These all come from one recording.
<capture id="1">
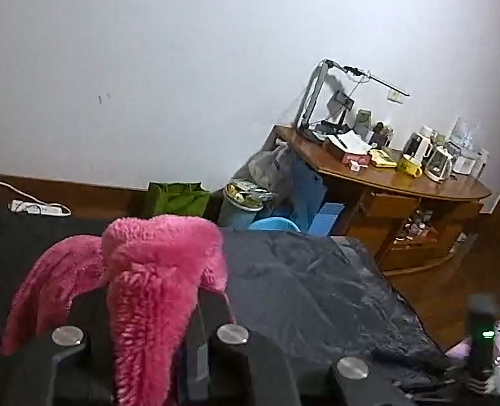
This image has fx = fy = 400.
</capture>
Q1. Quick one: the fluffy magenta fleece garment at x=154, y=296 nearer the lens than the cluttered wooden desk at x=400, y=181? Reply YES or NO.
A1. YES

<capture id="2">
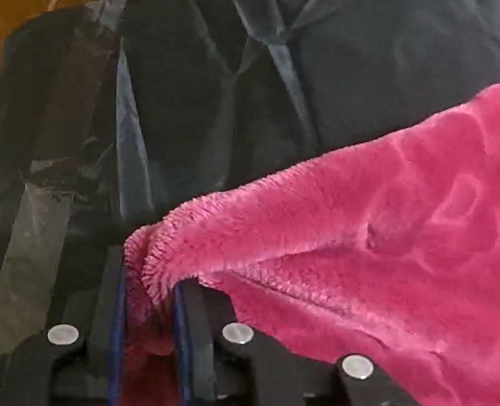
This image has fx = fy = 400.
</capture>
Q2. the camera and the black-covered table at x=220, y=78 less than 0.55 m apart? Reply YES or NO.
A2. YES

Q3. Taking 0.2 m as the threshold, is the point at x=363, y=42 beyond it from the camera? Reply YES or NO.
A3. YES

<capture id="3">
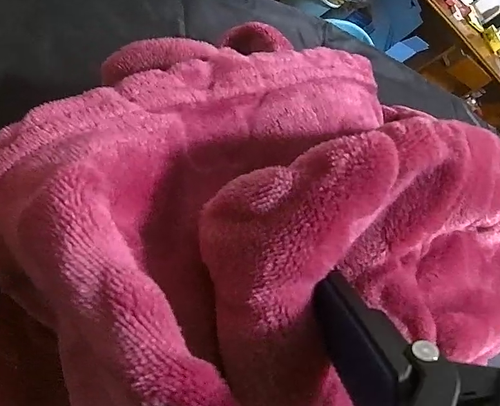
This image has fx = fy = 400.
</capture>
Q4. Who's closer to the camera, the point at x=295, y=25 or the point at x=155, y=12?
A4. the point at x=155, y=12

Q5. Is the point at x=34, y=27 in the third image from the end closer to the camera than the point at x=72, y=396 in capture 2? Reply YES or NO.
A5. NO

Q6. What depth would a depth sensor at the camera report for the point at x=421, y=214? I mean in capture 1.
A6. 2.30 m

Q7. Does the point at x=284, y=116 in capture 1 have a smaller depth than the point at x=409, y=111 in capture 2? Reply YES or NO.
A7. NO

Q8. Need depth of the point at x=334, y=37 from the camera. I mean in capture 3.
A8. 0.38 m

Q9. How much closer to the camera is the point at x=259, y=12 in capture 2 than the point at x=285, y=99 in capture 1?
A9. 1.68 m

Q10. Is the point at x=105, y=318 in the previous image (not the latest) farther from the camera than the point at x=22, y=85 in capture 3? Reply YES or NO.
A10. NO

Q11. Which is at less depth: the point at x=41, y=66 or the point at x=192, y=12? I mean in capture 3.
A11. the point at x=41, y=66

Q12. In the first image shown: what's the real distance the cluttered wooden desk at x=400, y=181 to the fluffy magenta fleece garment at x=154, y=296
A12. 2.17 m

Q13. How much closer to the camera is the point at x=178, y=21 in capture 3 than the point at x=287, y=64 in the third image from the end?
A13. 1.64 m

